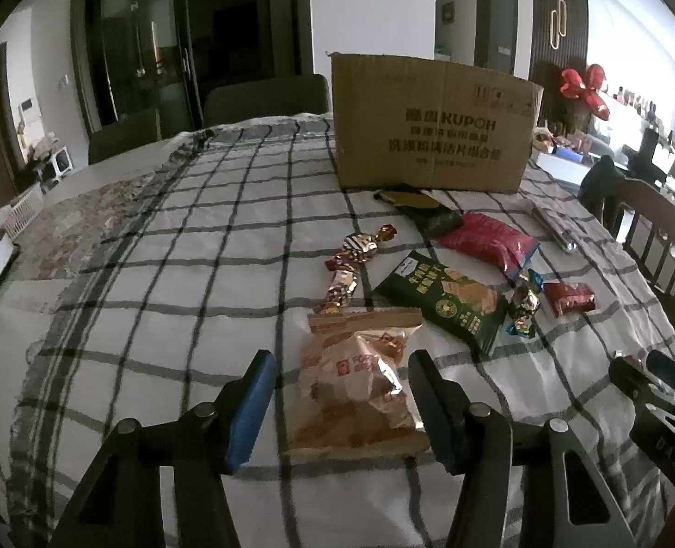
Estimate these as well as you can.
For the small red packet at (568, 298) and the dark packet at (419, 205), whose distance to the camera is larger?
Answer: dark packet
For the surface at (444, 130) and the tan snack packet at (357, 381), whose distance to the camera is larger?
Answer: surface at (444, 130)
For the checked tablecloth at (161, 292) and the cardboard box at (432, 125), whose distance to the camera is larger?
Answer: cardboard box
